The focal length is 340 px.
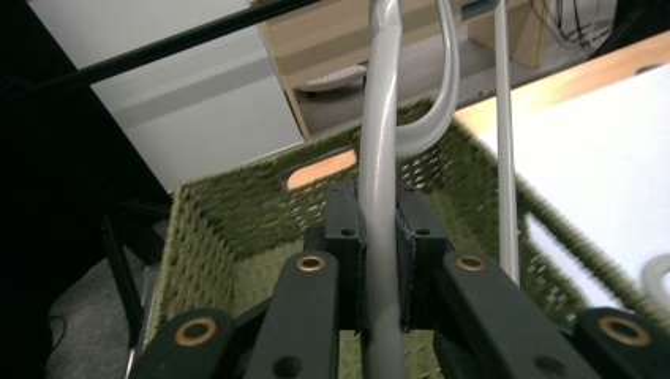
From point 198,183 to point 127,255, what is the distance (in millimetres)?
1165

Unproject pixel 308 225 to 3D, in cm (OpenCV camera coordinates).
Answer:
(-2.9, 3.9, 37.9)

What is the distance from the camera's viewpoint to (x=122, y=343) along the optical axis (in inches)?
41.89

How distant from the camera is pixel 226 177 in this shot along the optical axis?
0.330 meters

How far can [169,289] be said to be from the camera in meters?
0.239

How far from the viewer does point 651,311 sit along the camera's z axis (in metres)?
0.143

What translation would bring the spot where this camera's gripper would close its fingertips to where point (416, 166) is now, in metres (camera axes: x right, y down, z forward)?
(0.077, -0.032, 0.257)

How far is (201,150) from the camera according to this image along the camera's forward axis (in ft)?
4.559

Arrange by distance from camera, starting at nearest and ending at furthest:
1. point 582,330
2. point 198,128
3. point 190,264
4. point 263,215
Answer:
point 582,330 → point 190,264 → point 263,215 → point 198,128

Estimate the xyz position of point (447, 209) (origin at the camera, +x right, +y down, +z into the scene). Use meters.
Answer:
(0.119, 0.021, 0.363)

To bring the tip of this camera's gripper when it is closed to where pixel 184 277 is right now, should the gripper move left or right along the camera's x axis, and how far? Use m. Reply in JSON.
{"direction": "left", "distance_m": 0.127}

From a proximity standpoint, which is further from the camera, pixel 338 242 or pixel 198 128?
pixel 198 128

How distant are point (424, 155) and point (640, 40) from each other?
1.476 m

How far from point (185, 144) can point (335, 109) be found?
80.5cm

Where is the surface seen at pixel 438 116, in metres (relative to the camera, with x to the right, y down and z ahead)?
(0.045, -0.032, 0.150)

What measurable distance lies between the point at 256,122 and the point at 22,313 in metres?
0.980

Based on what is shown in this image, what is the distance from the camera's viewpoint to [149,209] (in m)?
1.211

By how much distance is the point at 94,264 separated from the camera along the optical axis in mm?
1217

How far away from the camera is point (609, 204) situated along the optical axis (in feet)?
1.071

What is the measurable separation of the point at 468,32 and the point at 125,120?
1906mm

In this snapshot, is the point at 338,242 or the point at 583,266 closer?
the point at 338,242

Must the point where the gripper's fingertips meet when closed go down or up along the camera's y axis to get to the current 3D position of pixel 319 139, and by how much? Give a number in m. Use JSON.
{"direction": "up", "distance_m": 0.055}

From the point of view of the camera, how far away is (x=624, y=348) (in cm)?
5.1

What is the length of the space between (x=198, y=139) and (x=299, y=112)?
430mm

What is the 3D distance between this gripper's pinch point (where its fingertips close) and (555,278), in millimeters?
177

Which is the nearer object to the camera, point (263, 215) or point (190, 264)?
point (190, 264)

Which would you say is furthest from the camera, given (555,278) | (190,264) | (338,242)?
(190,264)
